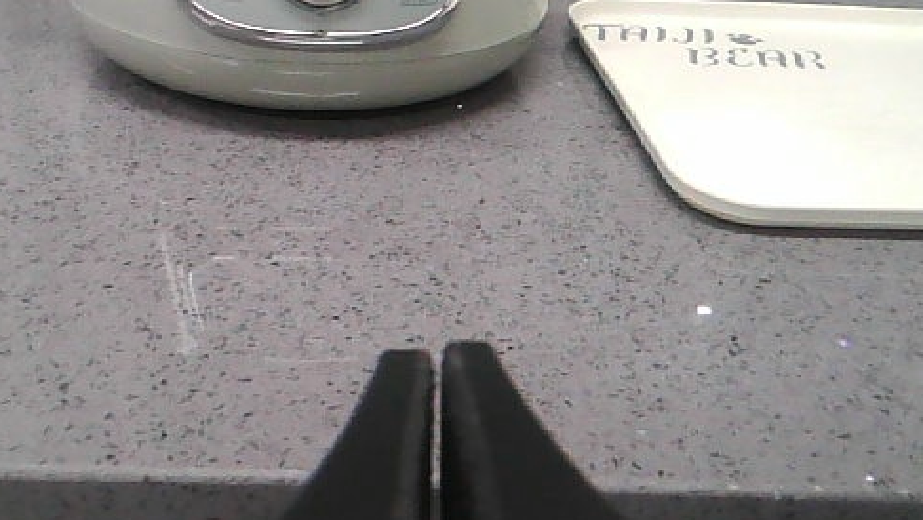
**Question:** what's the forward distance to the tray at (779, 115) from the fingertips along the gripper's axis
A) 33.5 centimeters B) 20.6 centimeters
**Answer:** A) 33.5 centimeters

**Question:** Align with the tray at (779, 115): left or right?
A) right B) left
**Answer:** A) right

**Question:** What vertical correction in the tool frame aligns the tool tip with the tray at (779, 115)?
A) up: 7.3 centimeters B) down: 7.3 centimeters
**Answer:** B) down: 7.3 centimeters

